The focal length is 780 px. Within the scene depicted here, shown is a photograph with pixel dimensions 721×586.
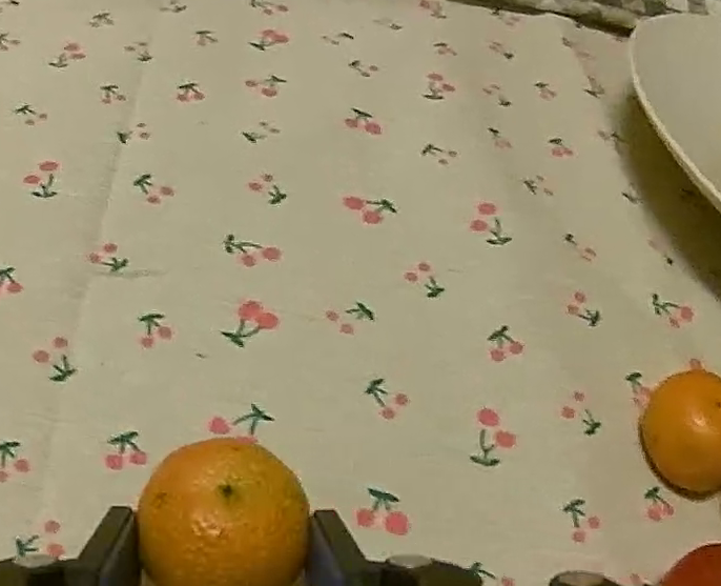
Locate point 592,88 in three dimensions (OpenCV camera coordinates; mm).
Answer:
(110, -95, 348)

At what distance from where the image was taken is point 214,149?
0.271 m

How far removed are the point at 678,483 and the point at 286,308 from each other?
0.128 metres

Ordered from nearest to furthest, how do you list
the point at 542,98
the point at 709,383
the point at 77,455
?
the point at 77,455, the point at 709,383, the point at 542,98

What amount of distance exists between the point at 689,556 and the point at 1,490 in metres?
0.173

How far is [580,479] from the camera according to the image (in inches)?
8.32

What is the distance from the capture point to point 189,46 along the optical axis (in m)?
0.312

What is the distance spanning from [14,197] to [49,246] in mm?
27

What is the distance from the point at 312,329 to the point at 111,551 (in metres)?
0.117

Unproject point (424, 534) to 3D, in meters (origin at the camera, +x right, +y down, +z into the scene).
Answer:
(0.017, 0.061, 0.194)

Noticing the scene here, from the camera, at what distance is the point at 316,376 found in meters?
0.219

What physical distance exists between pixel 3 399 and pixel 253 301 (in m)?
0.078

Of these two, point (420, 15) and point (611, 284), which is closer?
point (611, 284)

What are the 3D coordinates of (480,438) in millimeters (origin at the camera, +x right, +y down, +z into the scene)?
(34, 40, 216)

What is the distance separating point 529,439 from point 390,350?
0.157 ft

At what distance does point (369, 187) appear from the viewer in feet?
0.900

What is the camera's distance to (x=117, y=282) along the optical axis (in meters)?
0.224

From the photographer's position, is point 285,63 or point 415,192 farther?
point 285,63

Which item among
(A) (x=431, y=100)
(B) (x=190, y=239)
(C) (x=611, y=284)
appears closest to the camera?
(B) (x=190, y=239)

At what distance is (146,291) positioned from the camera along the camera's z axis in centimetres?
22.4

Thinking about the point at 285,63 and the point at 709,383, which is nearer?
the point at 709,383

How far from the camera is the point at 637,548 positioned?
0.200 m

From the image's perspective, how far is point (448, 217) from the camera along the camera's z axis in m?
0.268
